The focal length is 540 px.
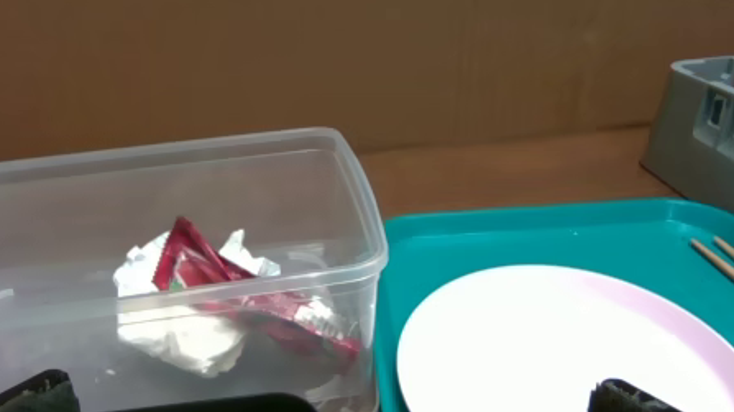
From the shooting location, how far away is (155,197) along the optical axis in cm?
39.3

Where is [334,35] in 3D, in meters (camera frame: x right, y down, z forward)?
(-0.035, -0.179, 0.560)

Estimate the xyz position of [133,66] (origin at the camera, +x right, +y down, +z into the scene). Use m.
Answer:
(-0.247, -0.148, 0.551)

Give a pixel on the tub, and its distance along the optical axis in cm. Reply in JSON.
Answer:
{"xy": [137, 158], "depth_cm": 37.6}

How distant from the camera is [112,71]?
551 mm

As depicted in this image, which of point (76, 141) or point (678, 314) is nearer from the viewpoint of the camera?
point (678, 314)

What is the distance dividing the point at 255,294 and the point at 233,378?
0.180 feet

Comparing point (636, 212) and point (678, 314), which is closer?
point (678, 314)

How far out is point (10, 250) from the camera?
39.1 cm

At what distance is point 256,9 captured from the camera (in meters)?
0.538

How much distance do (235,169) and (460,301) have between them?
187 millimetres

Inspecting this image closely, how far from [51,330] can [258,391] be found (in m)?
0.101

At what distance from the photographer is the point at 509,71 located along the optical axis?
0.605m

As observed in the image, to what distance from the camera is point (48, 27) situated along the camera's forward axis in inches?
20.54

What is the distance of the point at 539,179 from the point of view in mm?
551

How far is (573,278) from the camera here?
0.364 m

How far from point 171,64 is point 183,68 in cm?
1.2

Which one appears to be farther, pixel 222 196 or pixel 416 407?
pixel 222 196
